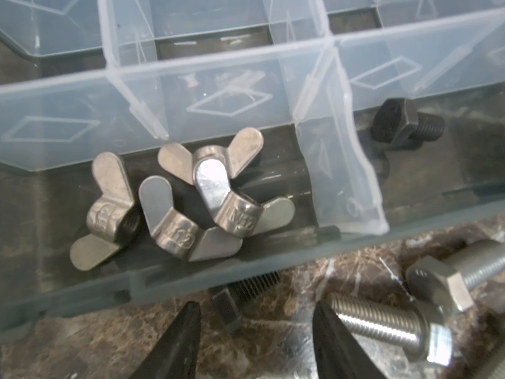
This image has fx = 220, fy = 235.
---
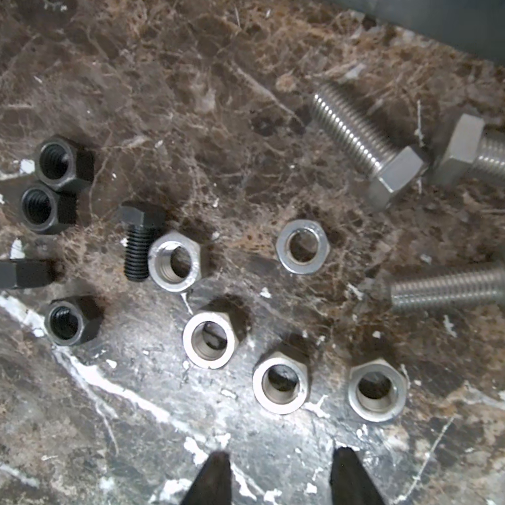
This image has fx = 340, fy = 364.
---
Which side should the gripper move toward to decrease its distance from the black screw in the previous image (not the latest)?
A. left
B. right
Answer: B.
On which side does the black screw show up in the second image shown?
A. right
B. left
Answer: B.
